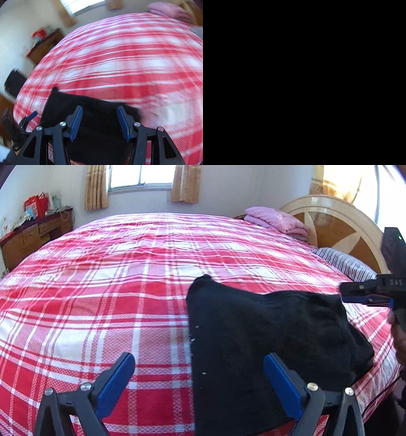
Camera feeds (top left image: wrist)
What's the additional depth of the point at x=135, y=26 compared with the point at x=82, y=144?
32.1 cm
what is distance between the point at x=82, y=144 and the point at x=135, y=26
67.3 cm
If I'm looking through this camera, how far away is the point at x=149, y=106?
15.0 cm
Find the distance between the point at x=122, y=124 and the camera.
8.4 cm
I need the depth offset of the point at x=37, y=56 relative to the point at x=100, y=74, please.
125.9 cm
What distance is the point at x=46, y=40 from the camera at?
165.8 cm
